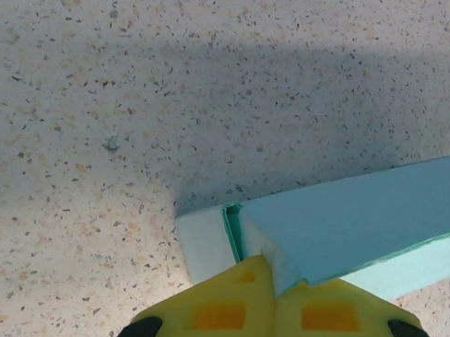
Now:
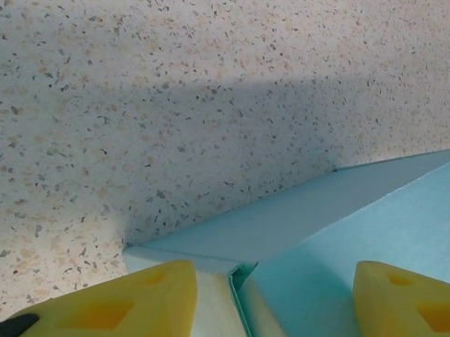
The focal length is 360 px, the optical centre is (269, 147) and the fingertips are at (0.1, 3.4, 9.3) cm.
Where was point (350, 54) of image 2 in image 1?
[435, 62]
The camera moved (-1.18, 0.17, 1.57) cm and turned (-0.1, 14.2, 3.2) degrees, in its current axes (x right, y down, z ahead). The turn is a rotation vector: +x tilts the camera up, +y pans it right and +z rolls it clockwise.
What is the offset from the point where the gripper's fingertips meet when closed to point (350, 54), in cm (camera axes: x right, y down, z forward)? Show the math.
Same point in image 1: (435, 62)
Lens distortion: small
Without the rotation = (435, 62) rotated by (0.1, -14.2, -3.2) degrees = (332, 62)
Parallax in x = 332 - 350 = -18 px
Pixels from centre = 332 - 269 = 63 px
Depth = (focal length * move right - pixels from centre * move ahead) / parallax = (360 * (-1.18) - 63 * 1.57) / (-18) = (-424.8 - 98.91) / (-18) = -523.71 / (-18) = 29.1 cm
Right of the camera = (x - centre x) * depth / focal length = (350 - 269) * 29.1 / 360 = 6.5 cm
Down from the camera = (y - centre y) * depth / focal length = (54 - 147) * 29.1 / 360 = -7.5 cm
Offset = (right, down, depth) - fingertips = (6.5, -7.5, 29.1) - (0.1, 3.4, 9.3) = (6.4, -10.9, 19.8) cm
Between the fingers? no
